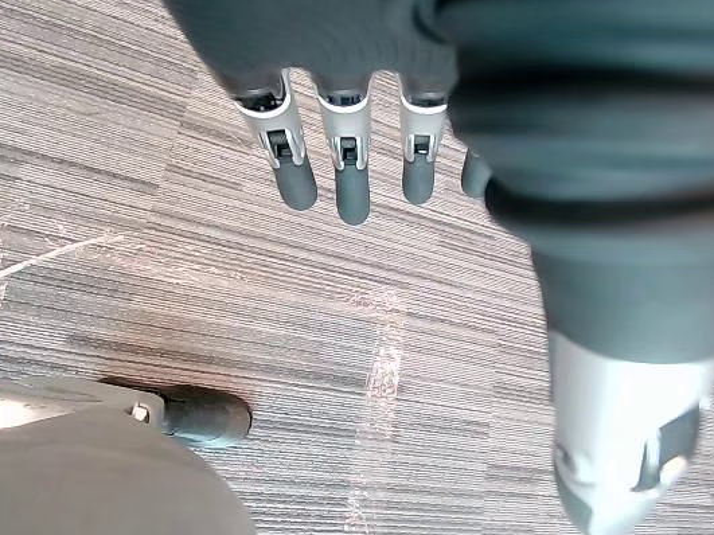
The surface at (x=311, y=269) is at a depth of 0.59 m.
A straight line from the surface at (x=36, y=50) to the surface at (x=171, y=77) would be 0.16 m long.
A string stretched from the surface at (x=365, y=469) to the surface at (x=340, y=23) would measure 0.60 m.
In the real scene, the surface at (x=18, y=503) and the surface at (x=233, y=237) are separated by 0.43 m, point to point.
Relative to the camera, the surface at (x=365, y=469) sits at a depth of 0.57 m.
The photo places the surface at (x=340, y=23) at a depth of 0.07 m.
In this image, the depth of the surface at (x=36, y=50) is roughly 0.55 m.
The depth of the surface at (x=171, y=77) is 0.59 m.
